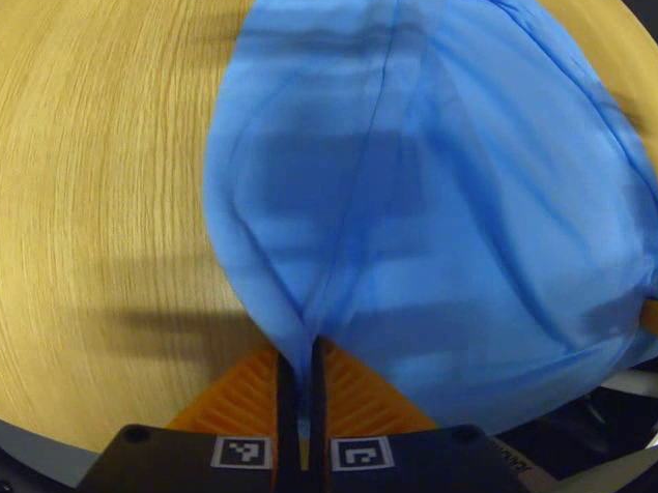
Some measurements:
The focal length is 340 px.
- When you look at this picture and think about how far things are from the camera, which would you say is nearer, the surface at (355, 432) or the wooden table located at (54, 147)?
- Looks like the surface at (355, 432).
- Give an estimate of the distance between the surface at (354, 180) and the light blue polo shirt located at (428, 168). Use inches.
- ~1.6 in
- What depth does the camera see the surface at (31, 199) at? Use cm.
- Somewhere near 13.6 cm.
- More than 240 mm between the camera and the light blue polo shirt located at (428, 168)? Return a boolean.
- False
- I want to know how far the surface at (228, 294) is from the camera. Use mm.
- It's about 148 mm away.
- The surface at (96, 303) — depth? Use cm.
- It's roughly 14.2 cm from the lens.
